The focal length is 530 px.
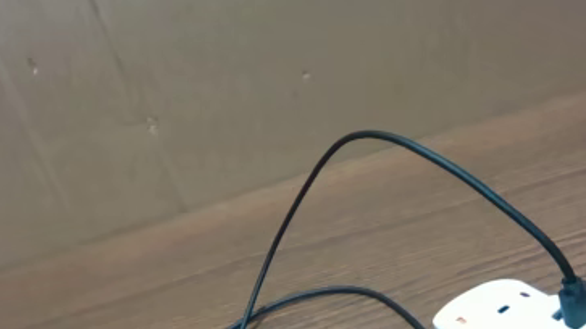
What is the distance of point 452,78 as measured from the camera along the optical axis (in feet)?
1.973

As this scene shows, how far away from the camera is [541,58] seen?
0.595 m

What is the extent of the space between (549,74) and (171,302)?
0.477m

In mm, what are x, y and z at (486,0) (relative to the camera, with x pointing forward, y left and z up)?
(571, -205, 173)

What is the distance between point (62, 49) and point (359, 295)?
428 millimetres

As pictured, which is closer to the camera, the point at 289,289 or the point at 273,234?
the point at 289,289

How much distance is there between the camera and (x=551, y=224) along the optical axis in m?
0.405

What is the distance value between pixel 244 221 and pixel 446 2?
0.320m

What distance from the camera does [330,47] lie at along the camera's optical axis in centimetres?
58.7

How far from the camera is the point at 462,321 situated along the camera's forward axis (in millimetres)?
303

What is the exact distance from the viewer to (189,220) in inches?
24.65

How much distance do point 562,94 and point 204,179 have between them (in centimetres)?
42.7

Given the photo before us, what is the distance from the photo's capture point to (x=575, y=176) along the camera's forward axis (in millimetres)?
454

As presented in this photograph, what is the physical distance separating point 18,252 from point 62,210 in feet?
0.305

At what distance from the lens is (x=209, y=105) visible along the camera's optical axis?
60.8 cm

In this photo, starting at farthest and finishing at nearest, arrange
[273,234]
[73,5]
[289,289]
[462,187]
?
[73,5] > [273,234] > [462,187] > [289,289]

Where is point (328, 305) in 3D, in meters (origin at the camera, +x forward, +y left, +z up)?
(0.401, -0.027, -0.109)

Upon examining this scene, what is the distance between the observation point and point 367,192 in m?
0.547

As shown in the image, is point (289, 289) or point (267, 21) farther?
point (267, 21)

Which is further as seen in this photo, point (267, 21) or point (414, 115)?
point (414, 115)

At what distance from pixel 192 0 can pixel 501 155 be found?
0.357 metres

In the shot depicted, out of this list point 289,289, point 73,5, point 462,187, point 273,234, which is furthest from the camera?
point 73,5

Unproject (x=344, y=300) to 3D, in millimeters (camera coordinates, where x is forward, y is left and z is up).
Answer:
(400, -39, -105)
